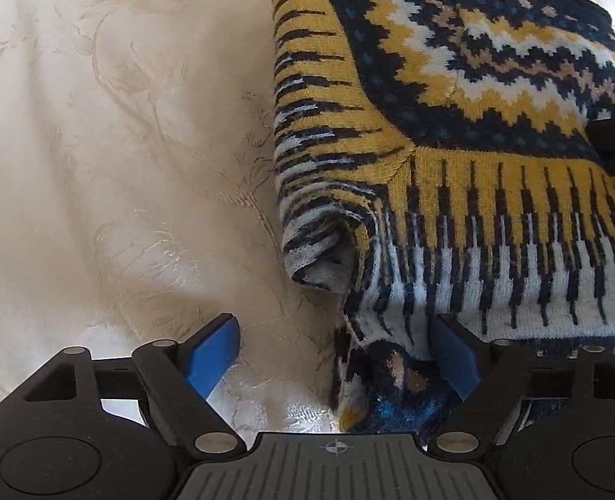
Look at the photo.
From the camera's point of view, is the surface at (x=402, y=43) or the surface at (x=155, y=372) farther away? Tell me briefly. I think the surface at (x=402, y=43).
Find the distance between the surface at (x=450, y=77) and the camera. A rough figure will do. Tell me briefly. The surface at (x=450, y=77) sits about 6in away.
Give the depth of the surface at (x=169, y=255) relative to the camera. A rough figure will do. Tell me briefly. Maybe 6in.
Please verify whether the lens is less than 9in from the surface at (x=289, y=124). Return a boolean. True
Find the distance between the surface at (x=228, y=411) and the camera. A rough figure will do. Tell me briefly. 5in from the camera.
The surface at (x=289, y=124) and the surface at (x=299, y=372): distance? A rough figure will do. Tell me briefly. Looks like 4in.
